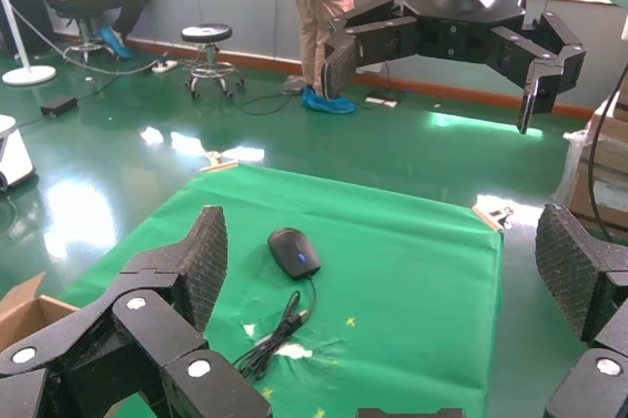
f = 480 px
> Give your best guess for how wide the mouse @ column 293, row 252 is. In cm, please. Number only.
5.7
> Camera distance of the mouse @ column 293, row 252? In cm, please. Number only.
70.9
